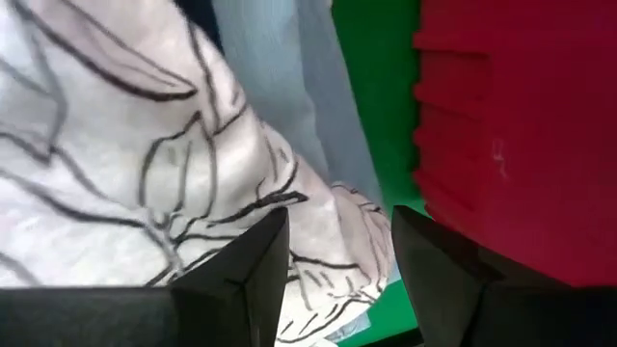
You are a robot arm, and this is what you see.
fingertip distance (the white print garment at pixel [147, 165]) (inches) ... 2.5
